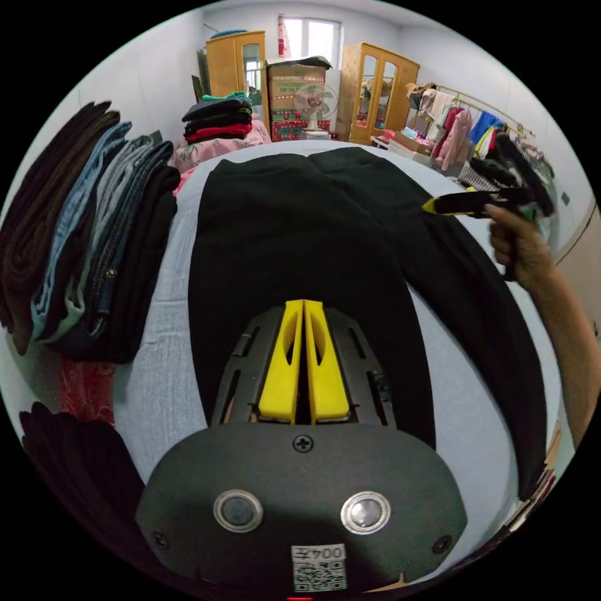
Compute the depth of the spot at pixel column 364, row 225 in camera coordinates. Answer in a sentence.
I'd say 246 mm.
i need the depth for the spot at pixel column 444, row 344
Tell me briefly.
Close to 190 mm.
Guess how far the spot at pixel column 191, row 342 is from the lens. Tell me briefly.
Roughly 178 mm.
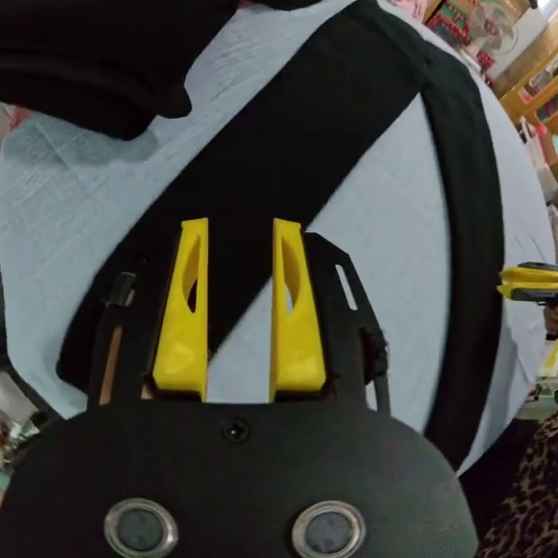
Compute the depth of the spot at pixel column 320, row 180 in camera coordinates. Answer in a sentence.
I'd say 332 mm.
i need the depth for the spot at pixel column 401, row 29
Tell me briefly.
Close to 507 mm.
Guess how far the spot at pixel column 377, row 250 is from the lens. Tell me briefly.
Roughly 349 mm.
